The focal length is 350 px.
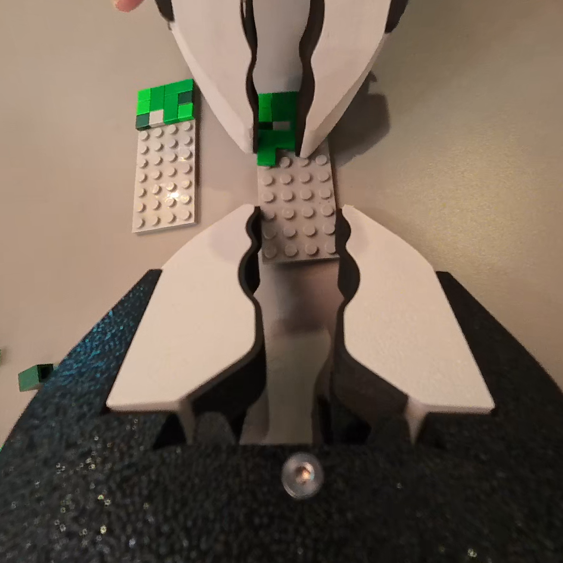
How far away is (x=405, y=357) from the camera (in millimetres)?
73

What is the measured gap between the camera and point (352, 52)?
10.5 centimetres

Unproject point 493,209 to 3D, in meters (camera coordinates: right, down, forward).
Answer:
(0.083, -0.029, 0.129)

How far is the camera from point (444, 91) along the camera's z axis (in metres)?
0.141

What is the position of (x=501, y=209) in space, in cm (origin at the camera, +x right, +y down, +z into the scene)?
(8.6, -2.9, 12.8)

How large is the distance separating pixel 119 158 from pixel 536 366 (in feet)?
0.637

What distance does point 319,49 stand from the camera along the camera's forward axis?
0.104 metres

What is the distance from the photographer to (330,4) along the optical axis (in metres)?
0.094

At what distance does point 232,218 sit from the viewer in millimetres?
116

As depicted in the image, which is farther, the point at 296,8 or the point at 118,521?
the point at 296,8

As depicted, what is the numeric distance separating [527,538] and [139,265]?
0.519 feet

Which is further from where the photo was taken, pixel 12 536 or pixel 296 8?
pixel 296 8

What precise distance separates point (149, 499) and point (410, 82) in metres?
0.171

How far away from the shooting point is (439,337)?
0.076 meters

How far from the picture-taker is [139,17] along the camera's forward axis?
19.7 centimetres

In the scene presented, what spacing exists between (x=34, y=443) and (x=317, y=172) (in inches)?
4.85

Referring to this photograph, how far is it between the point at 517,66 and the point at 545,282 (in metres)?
0.095

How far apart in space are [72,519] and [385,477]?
4.2 cm

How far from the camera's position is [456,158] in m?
0.135

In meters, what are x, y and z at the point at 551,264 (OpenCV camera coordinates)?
(0.098, -0.007, 0.121)
